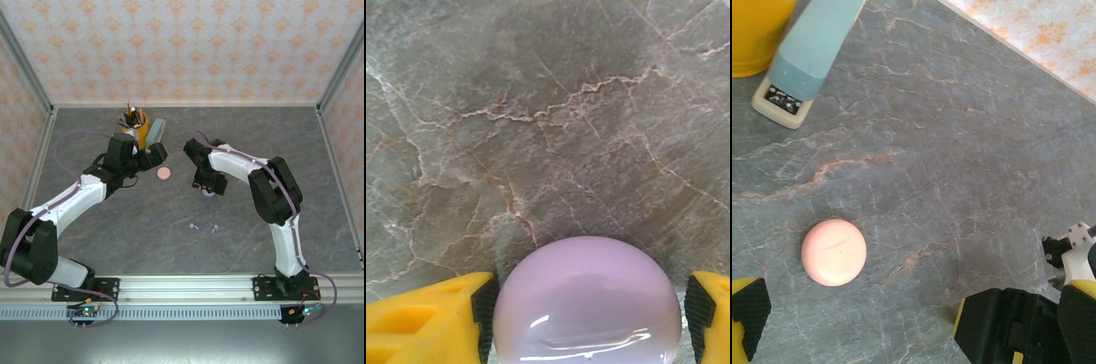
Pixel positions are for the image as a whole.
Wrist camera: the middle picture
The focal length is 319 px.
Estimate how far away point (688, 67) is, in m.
0.075
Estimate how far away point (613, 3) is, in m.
0.070
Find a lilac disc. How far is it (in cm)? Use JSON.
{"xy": [587, 299], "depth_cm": 7.5}
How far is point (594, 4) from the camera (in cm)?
7.0
